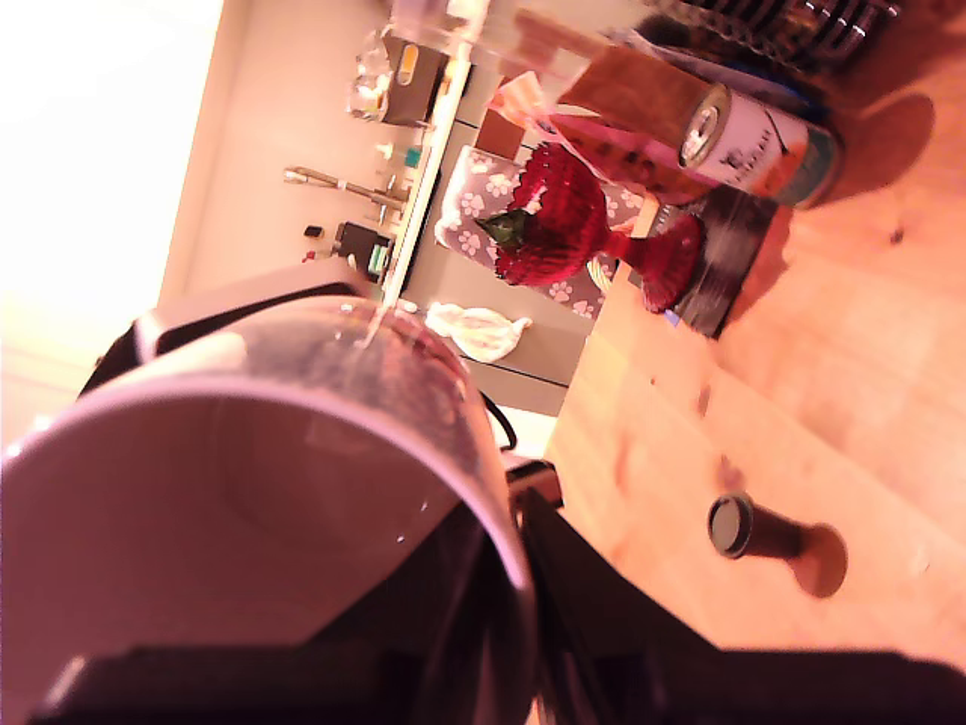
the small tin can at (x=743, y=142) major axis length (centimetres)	10
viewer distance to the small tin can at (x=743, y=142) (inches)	16
